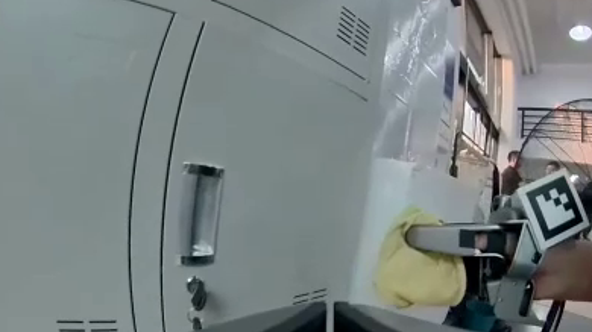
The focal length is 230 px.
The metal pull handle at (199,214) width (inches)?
About 1.6 inches.
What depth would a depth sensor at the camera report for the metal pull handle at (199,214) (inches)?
About 8.8 inches.
